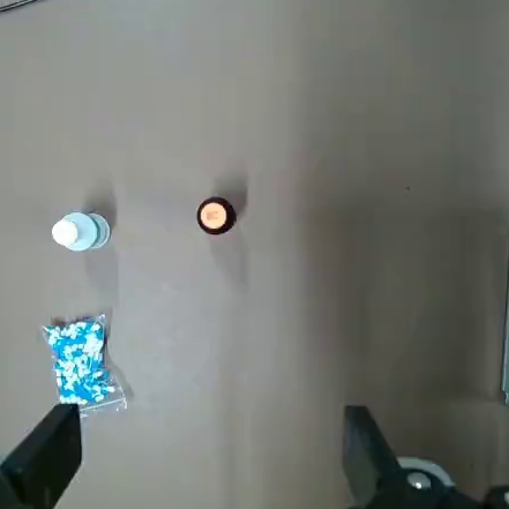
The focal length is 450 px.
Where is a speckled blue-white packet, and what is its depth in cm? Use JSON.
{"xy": [89, 384], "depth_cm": 62.1}
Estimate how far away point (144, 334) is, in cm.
61.9
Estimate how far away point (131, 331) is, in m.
0.619
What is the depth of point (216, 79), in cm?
58.3
